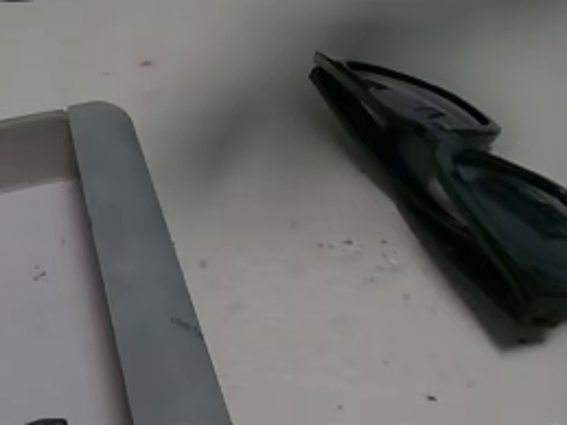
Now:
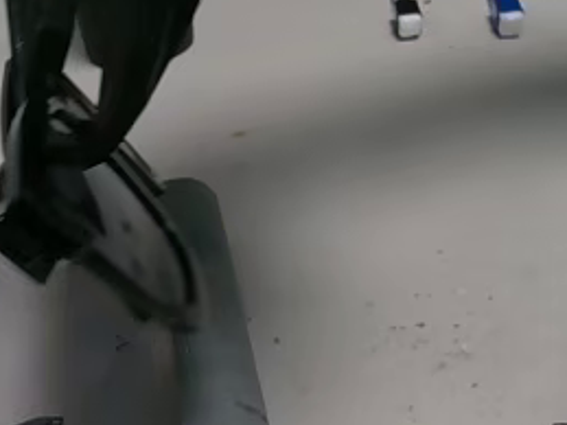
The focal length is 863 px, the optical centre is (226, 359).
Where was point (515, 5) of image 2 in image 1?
out of view
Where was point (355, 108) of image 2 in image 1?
[265, 34]
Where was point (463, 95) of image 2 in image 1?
[372, 20]
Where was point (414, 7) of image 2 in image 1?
out of view
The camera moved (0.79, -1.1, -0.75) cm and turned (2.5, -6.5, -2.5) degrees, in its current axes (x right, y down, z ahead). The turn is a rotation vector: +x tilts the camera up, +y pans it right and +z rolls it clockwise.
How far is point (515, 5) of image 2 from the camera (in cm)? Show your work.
Same point in image 1: out of view, so can't triangulate
Depth by eye: about 41.6 cm
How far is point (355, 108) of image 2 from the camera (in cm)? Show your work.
Same point in image 1: (265, 34)
Lens distortion: small
Without the rotation = (265, 34) rotated by (-2.5, 6.5, 2.5) degrees = (376, 77)
Parallax in y = 77 - 108 = -31 px
Pixels from centre = 77 - 359 = -282 px
Depth = (focal length * move down - pixels from centre * move ahead) / parallax = (863 * (-1.1) - (-282) * (-0.75)) / (-31) = (-949.3 - 211.5) / (-31) = -1160.8 / (-31) = 37.4 cm
